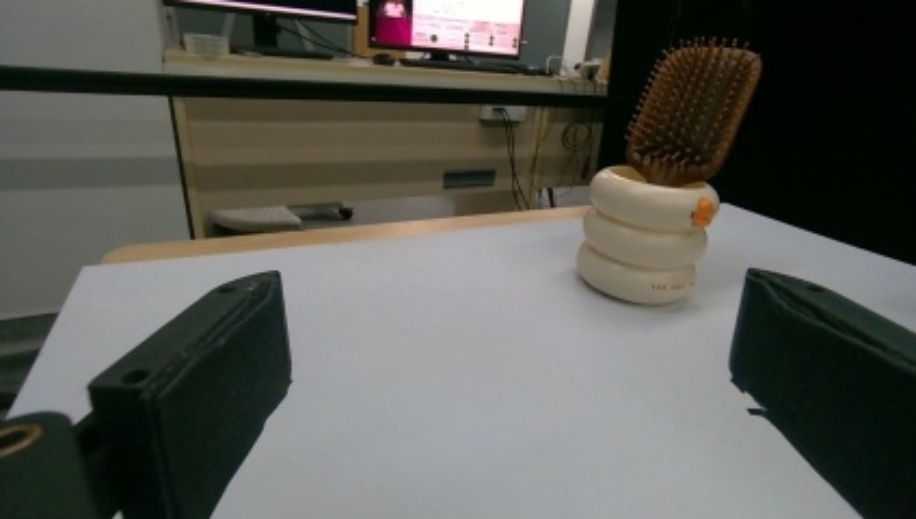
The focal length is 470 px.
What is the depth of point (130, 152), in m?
1.181
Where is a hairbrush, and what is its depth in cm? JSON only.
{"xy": [698, 91], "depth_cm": 38.2}
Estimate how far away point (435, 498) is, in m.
0.205
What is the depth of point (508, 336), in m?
0.330
